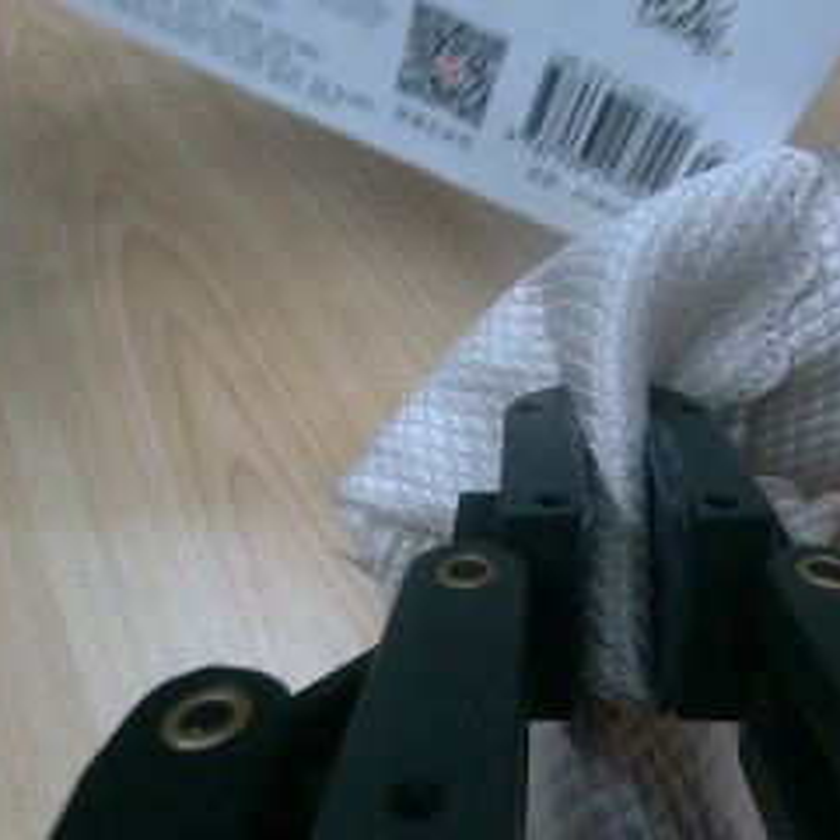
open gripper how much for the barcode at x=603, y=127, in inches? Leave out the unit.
0.6
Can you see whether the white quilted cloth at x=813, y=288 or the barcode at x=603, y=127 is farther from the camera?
barcode
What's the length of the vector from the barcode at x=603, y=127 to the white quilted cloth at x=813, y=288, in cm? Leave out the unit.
6.2
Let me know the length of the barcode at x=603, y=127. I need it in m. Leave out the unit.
0.030
